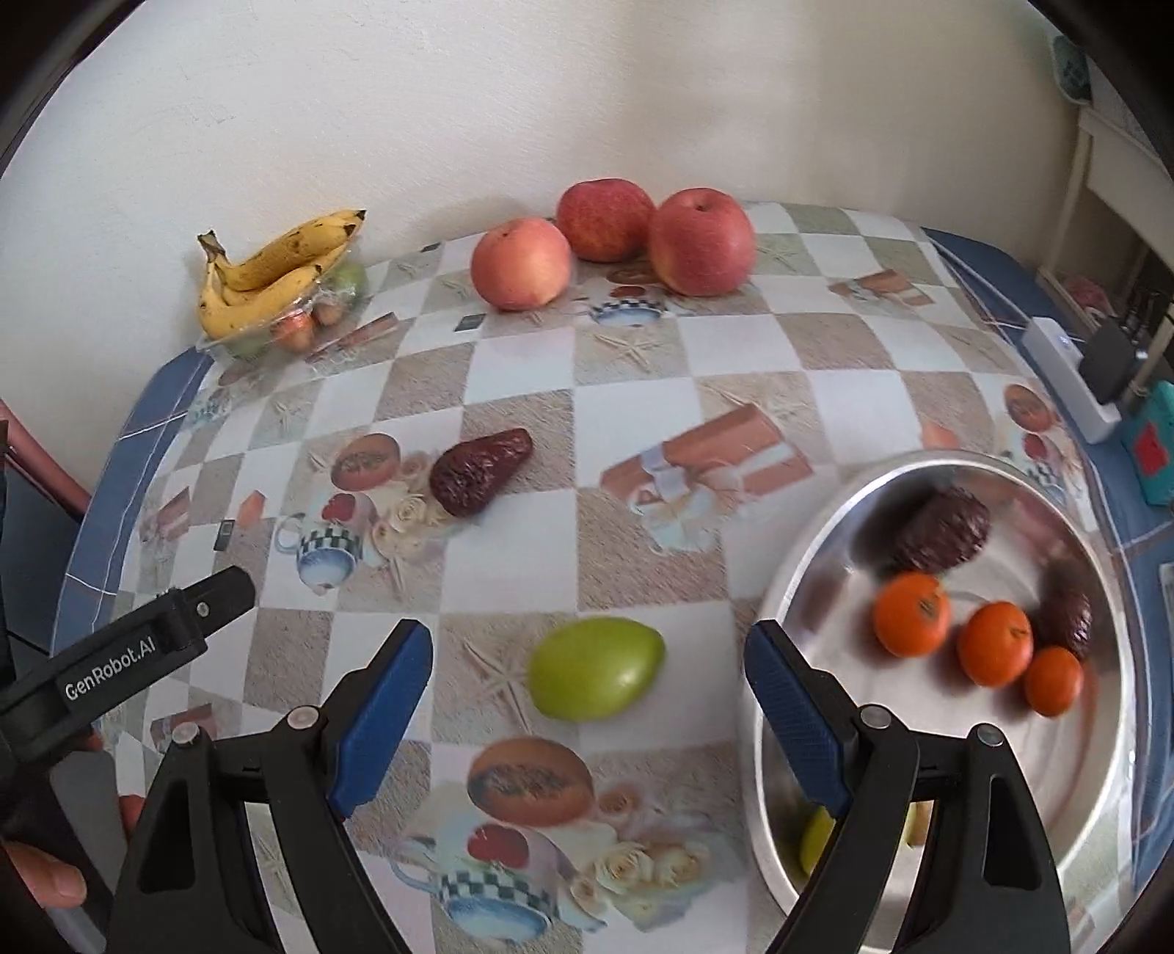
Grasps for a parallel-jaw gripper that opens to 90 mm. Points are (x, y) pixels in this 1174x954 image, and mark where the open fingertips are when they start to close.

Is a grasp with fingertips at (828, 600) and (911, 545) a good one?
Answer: No

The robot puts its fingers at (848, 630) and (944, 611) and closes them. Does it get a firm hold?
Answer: Yes

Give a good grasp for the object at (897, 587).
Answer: [[873, 567], [924, 682]]

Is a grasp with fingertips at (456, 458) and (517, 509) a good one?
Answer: Yes

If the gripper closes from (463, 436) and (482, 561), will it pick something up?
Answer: Yes

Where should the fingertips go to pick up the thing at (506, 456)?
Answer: [[461, 439], [533, 521]]

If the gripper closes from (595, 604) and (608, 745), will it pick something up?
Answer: Yes

